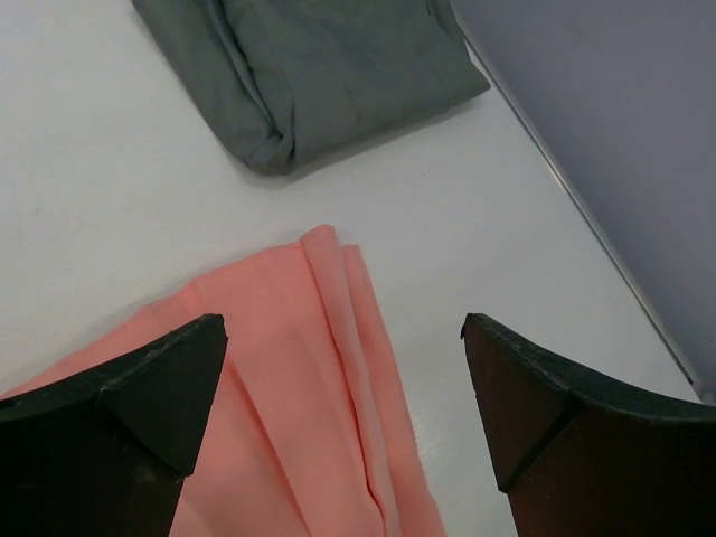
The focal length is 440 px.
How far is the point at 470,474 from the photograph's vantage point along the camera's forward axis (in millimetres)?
366

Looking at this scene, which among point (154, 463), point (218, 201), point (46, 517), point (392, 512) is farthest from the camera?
point (218, 201)

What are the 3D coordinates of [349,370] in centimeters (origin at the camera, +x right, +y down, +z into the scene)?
(-0.8, 7.0, 31.9)

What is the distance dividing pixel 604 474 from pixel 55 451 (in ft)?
0.275

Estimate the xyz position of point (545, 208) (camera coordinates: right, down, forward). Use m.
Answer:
(0.194, -0.070, 0.459)

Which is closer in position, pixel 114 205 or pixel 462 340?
pixel 114 205

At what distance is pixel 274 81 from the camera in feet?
1.151

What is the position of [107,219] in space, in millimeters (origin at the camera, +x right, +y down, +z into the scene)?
(-193, -42, 332)

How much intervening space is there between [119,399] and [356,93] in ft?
1.113

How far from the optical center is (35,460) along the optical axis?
0.207ft

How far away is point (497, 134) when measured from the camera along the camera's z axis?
1.527ft

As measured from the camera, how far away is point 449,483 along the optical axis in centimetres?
35.9

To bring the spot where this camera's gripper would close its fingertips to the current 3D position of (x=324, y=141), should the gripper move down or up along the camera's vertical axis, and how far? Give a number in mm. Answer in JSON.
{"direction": "up", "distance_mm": 126}

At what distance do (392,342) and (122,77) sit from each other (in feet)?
1.043

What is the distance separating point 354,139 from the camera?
379 mm

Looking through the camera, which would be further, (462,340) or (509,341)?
(462,340)

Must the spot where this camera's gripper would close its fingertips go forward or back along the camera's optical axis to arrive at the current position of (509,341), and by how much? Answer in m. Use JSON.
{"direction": "back", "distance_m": 0.038}

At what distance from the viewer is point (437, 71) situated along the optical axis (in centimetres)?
40.6

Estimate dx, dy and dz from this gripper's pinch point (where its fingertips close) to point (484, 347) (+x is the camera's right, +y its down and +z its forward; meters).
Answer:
(0.042, 0.005, -0.023)

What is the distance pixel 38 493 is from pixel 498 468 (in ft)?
0.329

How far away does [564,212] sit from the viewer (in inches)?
18.34

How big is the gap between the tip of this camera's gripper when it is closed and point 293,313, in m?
0.188

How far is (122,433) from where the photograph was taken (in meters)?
0.085

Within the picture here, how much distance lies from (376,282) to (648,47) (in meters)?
0.324

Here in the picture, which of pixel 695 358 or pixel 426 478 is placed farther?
pixel 695 358

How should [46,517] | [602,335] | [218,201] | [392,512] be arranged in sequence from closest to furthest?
1. [46,517]
2. [392,512]
3. [218,201]
4. [602,335]

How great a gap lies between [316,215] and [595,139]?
0.321 meters
